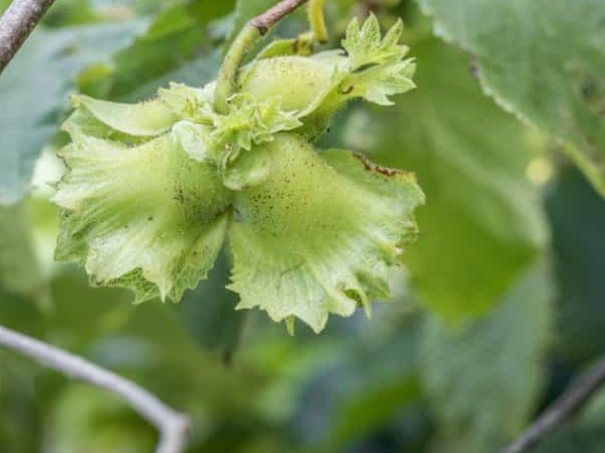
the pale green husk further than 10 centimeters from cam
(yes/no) Yes.
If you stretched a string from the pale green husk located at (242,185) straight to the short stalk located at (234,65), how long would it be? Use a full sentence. The short stalk located at (234,65) lies at a distance from the pale green husk located at (242,185) of about 1.6 centimeters.
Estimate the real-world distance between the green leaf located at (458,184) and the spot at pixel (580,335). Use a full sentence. As the crow flies, the green leaf located at (458,184) to the spot at pixel (580,335) is 14.5 centimeters.
